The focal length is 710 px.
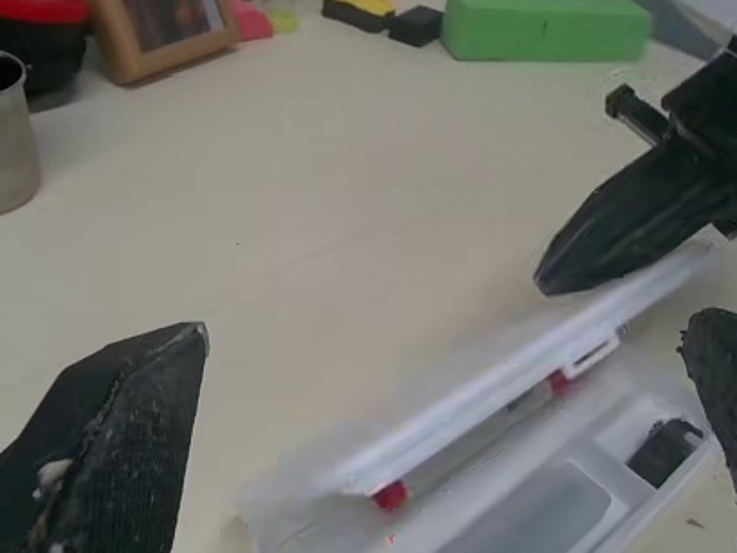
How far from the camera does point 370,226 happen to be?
43.5 centimetres

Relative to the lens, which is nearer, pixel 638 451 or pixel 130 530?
pixel 130 530

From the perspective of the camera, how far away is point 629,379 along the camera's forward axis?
0.341 m

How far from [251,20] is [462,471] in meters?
0.520

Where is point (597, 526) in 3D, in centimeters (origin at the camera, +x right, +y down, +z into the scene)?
(9.1, 9.9, 27.6)

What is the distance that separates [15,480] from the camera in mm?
64

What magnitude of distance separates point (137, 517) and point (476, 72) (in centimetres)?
64.1

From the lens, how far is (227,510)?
0.271 m

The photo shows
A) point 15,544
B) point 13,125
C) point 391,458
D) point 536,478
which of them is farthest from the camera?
point 13,125

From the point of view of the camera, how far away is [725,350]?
0.090 metres

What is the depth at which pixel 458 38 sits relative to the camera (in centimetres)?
67.5

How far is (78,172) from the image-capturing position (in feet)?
1.531

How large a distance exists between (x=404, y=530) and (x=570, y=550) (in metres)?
0.064

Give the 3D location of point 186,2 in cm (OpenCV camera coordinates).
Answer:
(-15.3, -23.2, 60.9)

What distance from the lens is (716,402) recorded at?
0.092 m

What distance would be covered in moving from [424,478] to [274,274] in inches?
5.91

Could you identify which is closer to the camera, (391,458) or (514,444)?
(391,458)

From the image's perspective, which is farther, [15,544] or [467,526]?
[467,526]

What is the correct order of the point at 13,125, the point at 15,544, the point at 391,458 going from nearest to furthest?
the point at 15,544 < the point at 391,458 < the point at 13,125

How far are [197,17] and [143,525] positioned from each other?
0.607 metres

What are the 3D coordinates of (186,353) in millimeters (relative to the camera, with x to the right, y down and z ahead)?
(-24, 10, 95)

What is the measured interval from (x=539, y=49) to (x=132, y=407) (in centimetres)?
68.9

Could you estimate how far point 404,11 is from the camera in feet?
2.346
